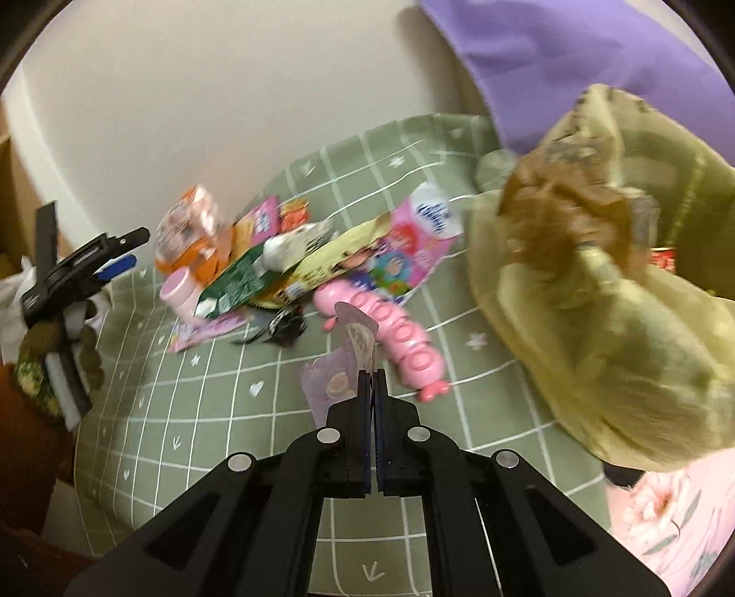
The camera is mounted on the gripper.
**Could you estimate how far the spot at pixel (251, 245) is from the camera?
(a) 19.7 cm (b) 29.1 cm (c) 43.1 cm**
b

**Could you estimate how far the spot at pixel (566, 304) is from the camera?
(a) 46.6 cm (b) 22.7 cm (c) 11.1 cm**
c

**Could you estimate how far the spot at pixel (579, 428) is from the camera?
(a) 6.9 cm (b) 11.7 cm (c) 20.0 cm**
b

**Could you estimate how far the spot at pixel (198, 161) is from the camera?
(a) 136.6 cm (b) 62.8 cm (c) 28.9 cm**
c

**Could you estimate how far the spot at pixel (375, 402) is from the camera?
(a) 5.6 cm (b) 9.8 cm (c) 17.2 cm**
b

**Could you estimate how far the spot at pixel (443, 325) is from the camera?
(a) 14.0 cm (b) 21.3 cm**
b

